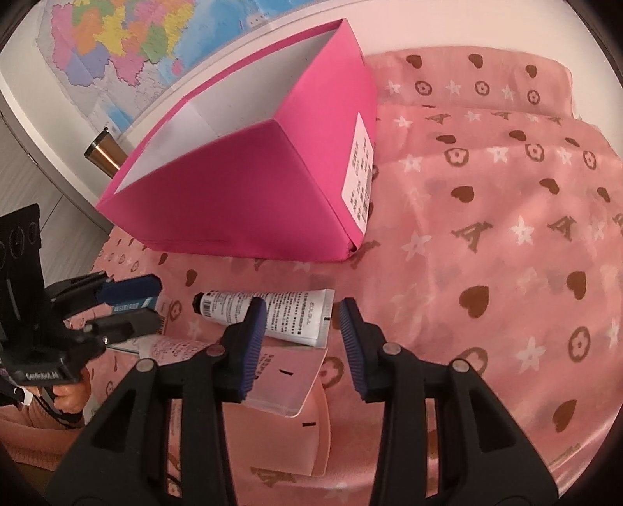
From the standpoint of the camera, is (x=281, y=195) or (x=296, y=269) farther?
(x=296, y=269)

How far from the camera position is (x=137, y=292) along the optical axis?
15.3 cm

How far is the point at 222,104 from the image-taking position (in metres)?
0.322

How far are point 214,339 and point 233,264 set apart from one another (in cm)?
6.6

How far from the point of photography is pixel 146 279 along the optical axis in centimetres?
15.5

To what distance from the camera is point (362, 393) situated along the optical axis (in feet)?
0.221

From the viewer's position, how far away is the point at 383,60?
0.694ft

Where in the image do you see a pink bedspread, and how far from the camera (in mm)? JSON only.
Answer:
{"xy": [487, 195], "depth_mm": 125}

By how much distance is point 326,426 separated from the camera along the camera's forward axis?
0.096 meters

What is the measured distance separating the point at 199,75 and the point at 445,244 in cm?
43.8

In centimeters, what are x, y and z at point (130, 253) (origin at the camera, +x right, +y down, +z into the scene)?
(-28.6, 1.5, 32.6)

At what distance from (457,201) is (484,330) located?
0.283ft

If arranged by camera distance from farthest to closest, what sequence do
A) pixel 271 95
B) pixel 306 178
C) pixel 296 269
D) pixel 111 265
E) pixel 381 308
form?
pixel 111 265, pixel 271 95, pixel 296 269, pixel 381 308, pixel 306 178

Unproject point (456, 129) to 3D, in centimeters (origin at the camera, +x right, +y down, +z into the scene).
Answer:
(14.6, -10.9, 17.3)

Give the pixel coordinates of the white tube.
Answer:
(272, 315)

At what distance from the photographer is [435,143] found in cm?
17.3

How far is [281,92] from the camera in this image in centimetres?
28.6

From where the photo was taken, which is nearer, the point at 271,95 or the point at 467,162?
the point at 467,162

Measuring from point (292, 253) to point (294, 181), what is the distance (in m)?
0.073
